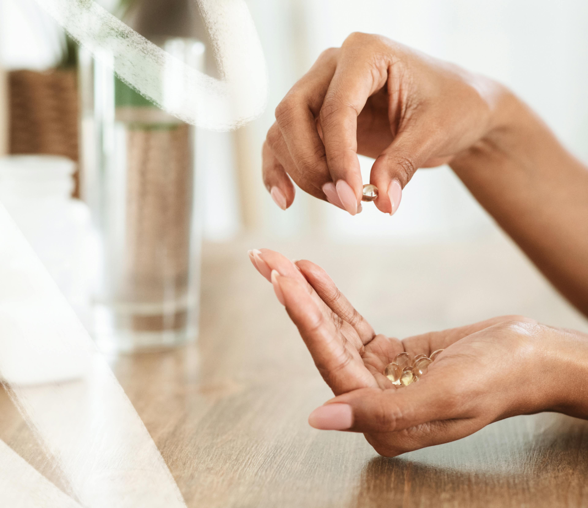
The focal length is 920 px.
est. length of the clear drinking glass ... 145 mm
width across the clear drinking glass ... 54 mm
